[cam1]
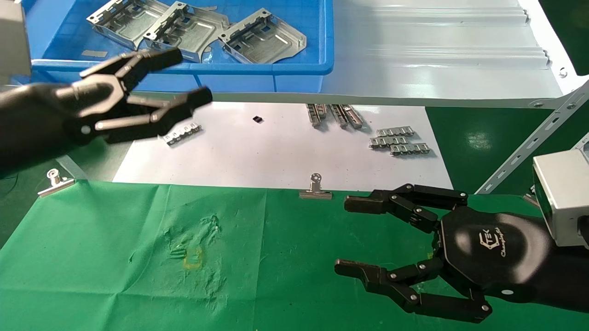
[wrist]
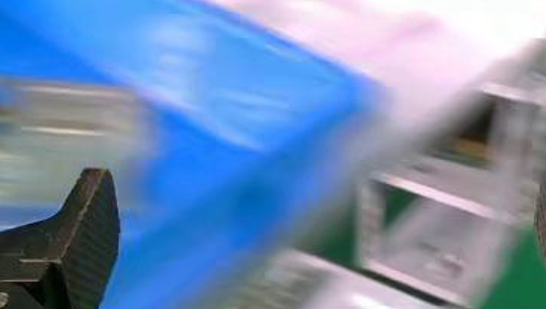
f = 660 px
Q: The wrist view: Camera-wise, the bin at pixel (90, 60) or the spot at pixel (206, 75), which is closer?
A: Comparing how far the bin at pixel (90, 60) and the spot at pixel (206, 75) are from the camera, the nearer is the spot at pixel (206, 75).
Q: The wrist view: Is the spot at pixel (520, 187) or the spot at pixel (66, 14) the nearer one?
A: The spot at pixel (520, 187) and the spot at pixel (66, 14) differ in depth, and the closer of them is the spot at pixel (66, 14).
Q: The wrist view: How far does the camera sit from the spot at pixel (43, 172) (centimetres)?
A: Judging by eye, the spot at pixel (43, 172) is 32.8 cm from the camera.
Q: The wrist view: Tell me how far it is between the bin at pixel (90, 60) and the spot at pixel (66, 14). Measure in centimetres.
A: distance from the bin at pixel (90, 60) to the spot at pixel (66, 14) is roughly 3.6 cm
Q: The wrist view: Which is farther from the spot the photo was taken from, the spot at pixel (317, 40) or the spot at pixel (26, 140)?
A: For the spot at pixel (317, 40) versus the spot at pixel (26, 140), the deeper object is the spot at pixel (317, 40).
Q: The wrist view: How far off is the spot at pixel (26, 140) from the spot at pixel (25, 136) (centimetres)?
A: As the crow flies, the spot at pixel (25, 136) to the spot at pixel (26, 140) is 0.4 cm.
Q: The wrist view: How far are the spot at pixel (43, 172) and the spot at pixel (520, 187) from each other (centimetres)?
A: As the crow flies, the spot at pixel (43, 172) to the spot at pixel (520, 187) is 50.5 cm.
